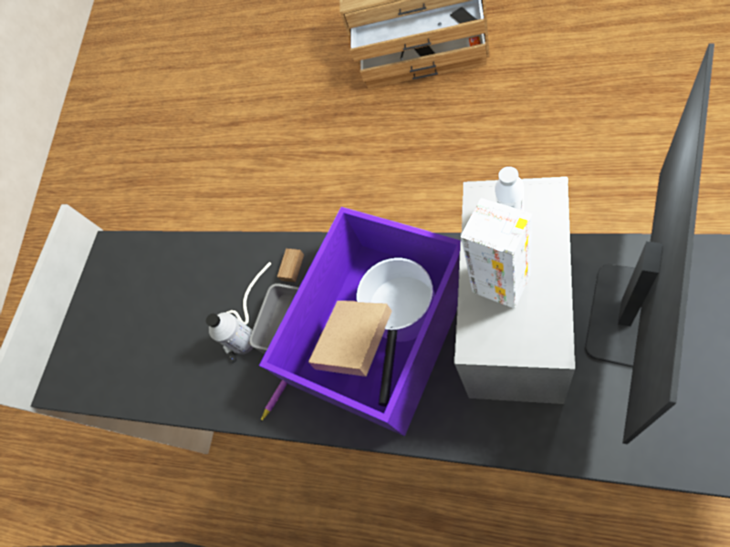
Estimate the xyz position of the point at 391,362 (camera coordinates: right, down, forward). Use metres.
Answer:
(0.054, 0.184, 1.124)

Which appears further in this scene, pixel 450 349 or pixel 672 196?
pixel 450 349

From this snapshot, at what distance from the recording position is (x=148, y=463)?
231.4 centimetres

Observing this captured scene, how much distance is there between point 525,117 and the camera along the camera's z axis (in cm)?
255.7

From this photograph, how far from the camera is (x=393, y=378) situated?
1.218 m

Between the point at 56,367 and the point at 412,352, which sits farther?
the point at 56,367

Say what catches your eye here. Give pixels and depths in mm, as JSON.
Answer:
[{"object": "bottle", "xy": [509, 189], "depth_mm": 913}, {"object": "monitor", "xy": [656, 277], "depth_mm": 917}, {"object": "box", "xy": [498, 252], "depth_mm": 765}, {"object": "pot", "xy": [405, 305], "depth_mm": 1281}]

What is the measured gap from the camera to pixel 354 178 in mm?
2666

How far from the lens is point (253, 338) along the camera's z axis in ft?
4.257

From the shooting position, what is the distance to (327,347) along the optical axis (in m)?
1.134

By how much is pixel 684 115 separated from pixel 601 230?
135.5 cm

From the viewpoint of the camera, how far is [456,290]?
1192 mm

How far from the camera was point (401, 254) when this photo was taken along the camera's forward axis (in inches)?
51.99

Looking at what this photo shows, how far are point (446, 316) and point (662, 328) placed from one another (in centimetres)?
47.4

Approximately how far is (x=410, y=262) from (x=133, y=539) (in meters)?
1.794

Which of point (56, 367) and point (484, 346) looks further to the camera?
point (56, 367)

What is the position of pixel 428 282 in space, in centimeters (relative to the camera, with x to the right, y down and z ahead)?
(14.5, 2.0, 124.0)

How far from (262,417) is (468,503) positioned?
40.59 inches
